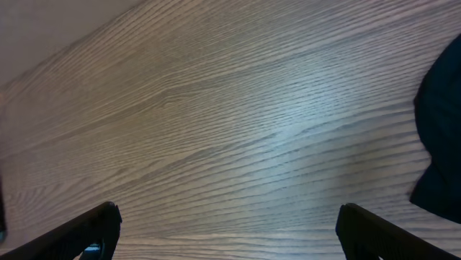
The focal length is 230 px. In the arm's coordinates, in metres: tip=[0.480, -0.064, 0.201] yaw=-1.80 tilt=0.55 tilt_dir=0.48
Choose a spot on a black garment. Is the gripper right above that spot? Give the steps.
Black garment: pixel (436, 195)
Going straight down, the gripper lands at: (292, 154)
Offset right in the picture ~ 0.141 m
Offset up in the picture ~ -0.032 m
Picture right, in the arm's axes = (cos(yaw), sin(yaw)) = (cos(-1.80), sin(-1.80)) = (-0.227, -0.974)
Picture up, in the arm's axes = (-sin(yaw), cos(yaw)) = (0.974, -0.227)
Move = offset right * picture right + offset up * picture up = 0.141 * (-0.227, -0.974) + (-0.032) * (0.974, -0.227) = (-0.063, -0.130) m
Target = tip + move = (0.480, -0.064) + (-0.063, -0.130) = (0.417, -0.194) m
Distance to move = sqrt((-0.063)**2 + (-0.130)**2) = 0.144 m
Lined up (within 0.02 m)? 0.144 >= 0.02, so no
